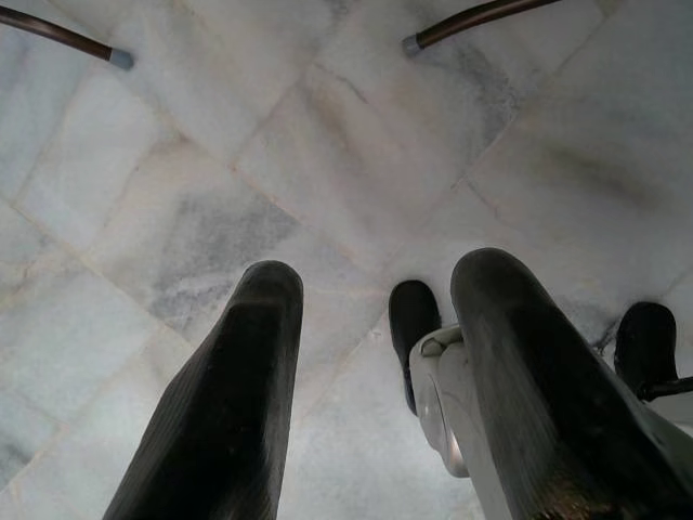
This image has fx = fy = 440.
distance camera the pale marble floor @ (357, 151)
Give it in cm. 63.8cm
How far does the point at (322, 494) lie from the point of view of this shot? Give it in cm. 64.1cm
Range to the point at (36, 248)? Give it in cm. 67.4cm
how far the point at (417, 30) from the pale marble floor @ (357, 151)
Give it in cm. 19.2cm
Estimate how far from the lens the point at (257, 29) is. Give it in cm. 64.7cm
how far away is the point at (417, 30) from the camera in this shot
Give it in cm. 63.0cm
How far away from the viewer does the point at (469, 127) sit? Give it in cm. 62.6cm
